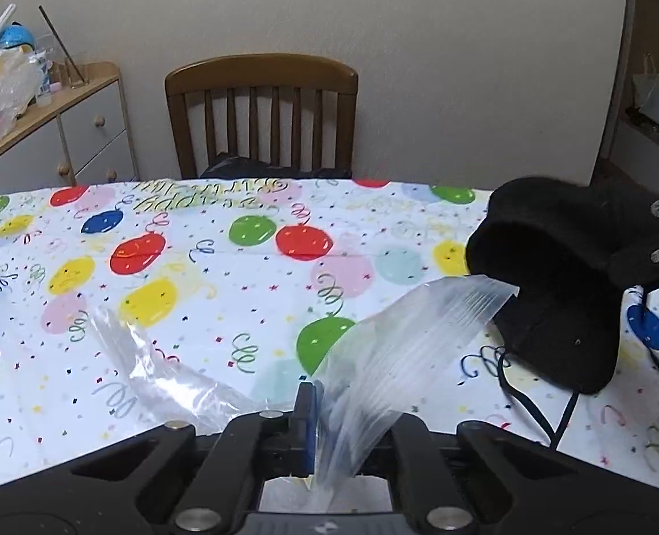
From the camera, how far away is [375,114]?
3.263ft

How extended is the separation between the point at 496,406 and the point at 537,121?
1028 mm

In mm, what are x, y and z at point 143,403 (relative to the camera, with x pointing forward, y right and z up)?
(196, -95, -68)

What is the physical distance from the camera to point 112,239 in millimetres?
318

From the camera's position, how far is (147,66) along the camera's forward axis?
0.89 metres

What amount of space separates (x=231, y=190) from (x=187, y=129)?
0.69 meters

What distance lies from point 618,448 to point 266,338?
0.20m

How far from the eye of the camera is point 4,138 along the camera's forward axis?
1.715ft

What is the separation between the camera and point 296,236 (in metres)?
0.31

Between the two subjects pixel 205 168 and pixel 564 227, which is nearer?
pixel 564 227

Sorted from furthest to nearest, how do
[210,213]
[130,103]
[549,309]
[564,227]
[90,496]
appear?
[130,103] → [210,213] → [549,309] → [564,227] → [90,496]

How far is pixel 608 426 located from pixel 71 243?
1.316ft

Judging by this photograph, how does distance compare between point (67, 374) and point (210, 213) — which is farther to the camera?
point (210, 213)

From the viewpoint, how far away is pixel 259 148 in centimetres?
101.6

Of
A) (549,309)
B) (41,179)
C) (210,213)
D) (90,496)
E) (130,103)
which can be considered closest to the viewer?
(90,496)

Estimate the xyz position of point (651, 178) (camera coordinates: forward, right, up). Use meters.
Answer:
(2.028, 1.949, 0.571)

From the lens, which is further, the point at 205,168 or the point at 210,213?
the point at 205,168

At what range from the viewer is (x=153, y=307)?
10.00 inches

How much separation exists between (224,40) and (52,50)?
416mm

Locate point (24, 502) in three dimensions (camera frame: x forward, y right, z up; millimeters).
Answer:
(49, -50, -37)

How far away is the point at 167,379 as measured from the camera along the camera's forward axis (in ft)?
0.66

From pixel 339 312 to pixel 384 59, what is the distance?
844 mm

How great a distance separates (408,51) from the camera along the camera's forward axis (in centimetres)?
90.2
